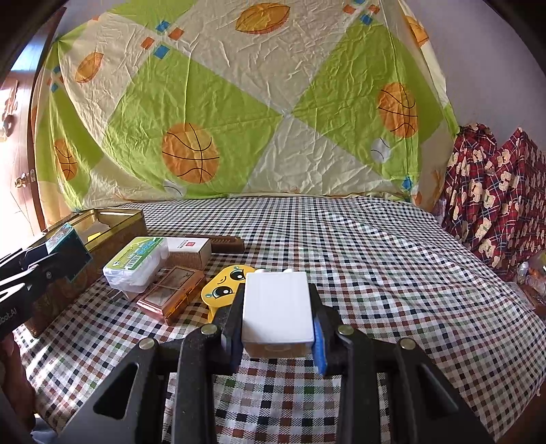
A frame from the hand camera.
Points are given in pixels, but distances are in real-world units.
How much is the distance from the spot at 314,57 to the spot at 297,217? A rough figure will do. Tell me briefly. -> Close to 402 mm.
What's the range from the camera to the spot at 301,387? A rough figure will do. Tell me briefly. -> Looks like 115 mm.
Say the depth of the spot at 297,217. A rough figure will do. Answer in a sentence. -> The spot at 297,217 sits about 405 mm away.
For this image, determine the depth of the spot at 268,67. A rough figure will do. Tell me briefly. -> About 376 mm from the camera.
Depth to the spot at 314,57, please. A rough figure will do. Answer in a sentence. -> That's 364 mm.
